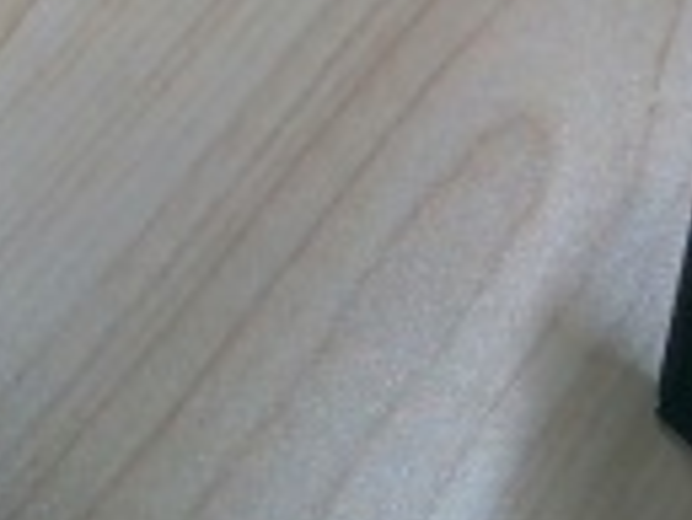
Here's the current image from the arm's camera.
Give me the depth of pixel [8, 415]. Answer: Approximately 3.8 inches.
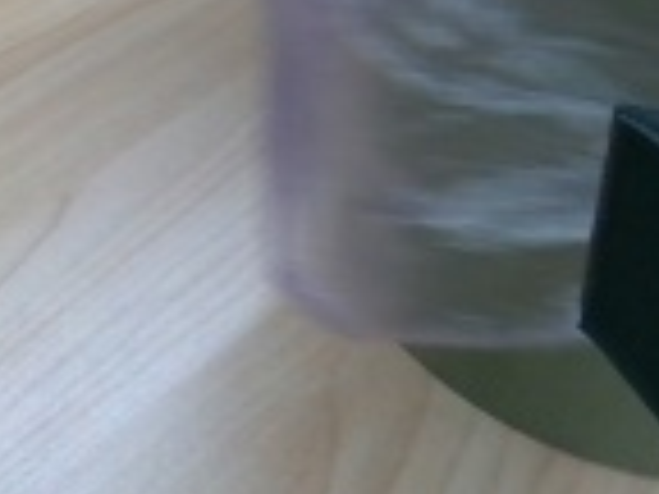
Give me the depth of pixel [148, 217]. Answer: Approximately 11.5 inches.
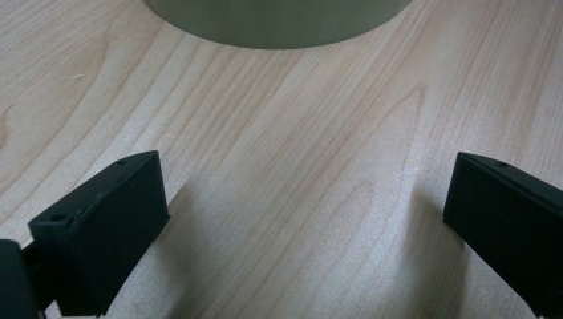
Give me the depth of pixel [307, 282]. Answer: Approximately 3.4 inches.
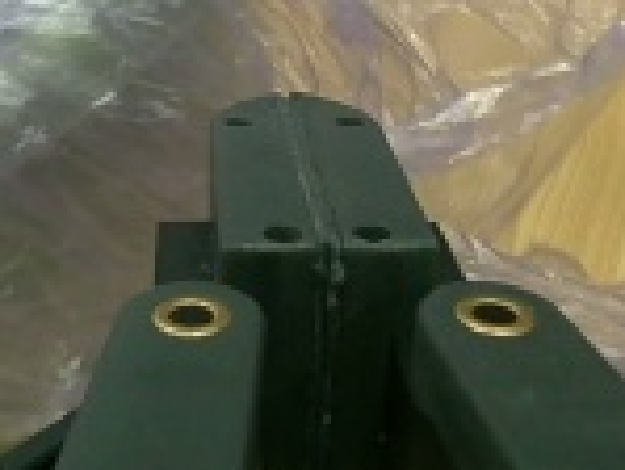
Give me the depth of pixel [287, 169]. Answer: Approximately 3.8 inches.
